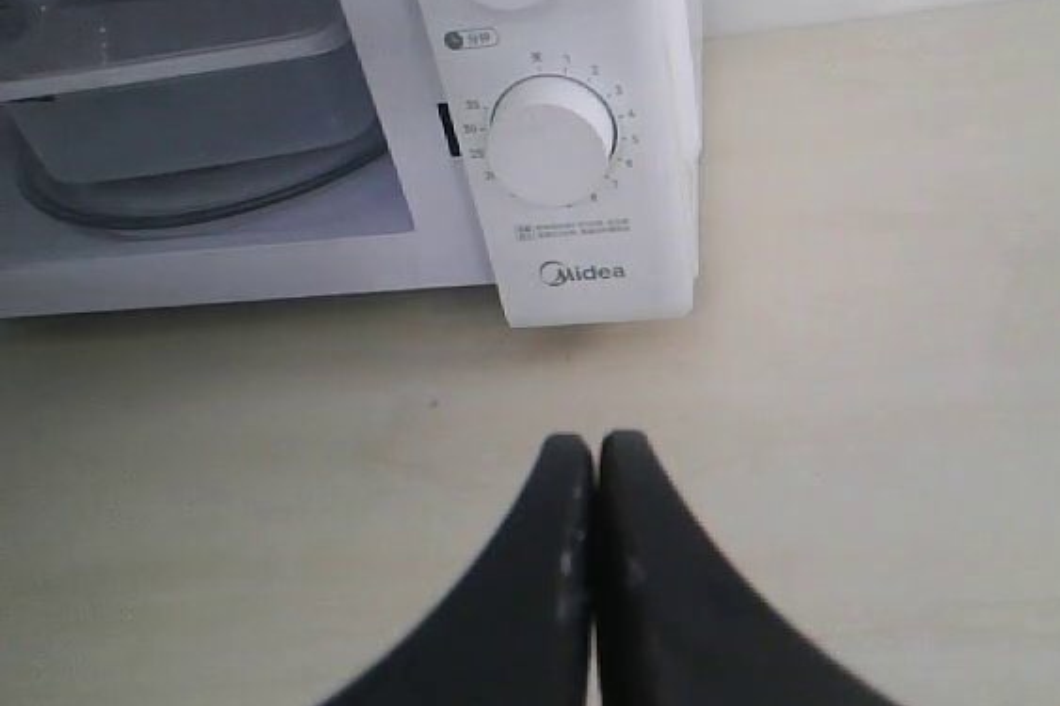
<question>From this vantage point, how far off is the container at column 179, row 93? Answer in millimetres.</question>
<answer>473</answer>
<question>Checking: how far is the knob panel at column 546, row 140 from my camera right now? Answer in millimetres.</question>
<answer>326</answer>
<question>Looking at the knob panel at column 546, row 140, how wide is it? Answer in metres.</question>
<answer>0.044</answer>
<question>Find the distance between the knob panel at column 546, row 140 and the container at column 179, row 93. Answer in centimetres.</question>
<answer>24.7</answer>
